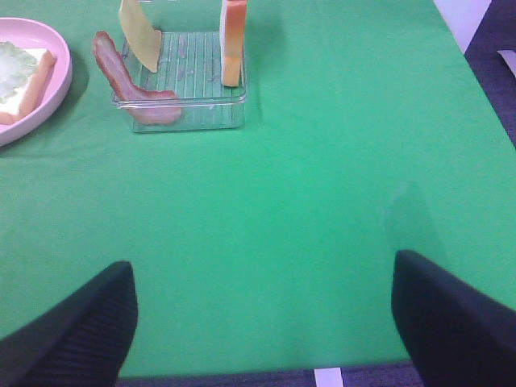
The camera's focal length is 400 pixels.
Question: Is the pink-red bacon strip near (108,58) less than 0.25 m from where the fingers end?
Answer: nope

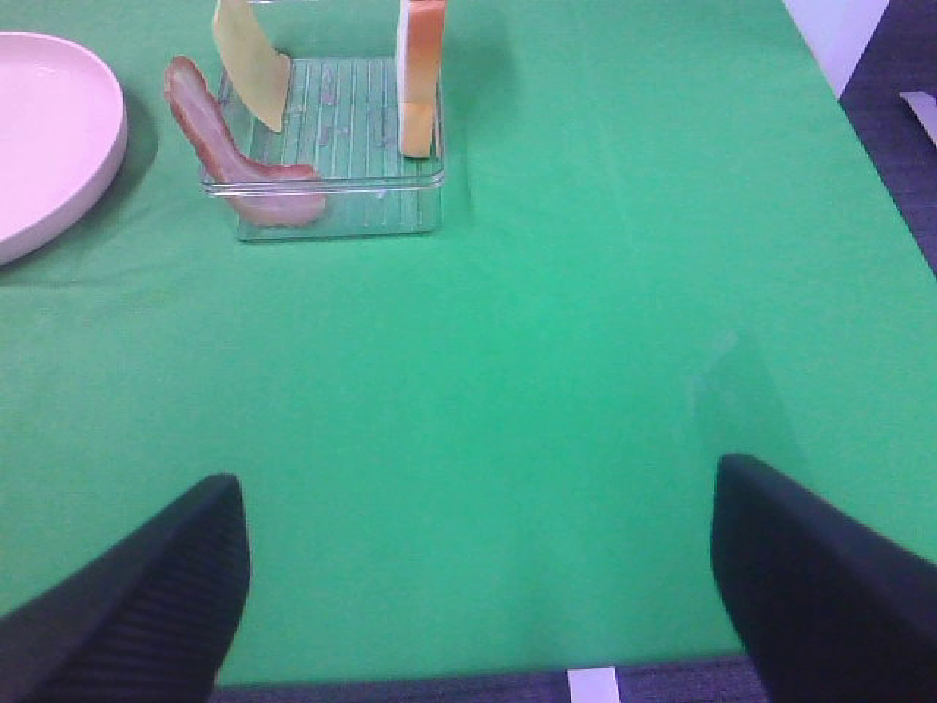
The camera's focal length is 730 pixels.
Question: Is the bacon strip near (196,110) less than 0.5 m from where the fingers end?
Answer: yep

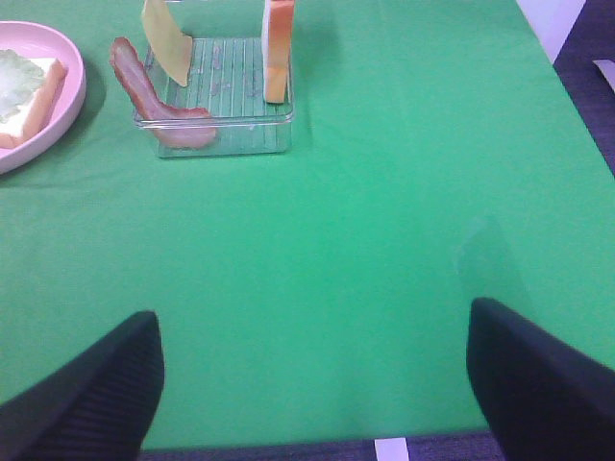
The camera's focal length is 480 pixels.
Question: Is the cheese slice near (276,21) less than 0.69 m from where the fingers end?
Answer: yep

